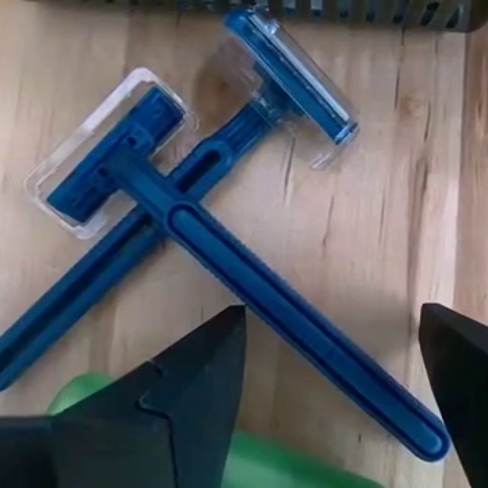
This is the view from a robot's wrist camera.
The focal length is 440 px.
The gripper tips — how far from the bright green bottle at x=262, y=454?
3.6 centimeters
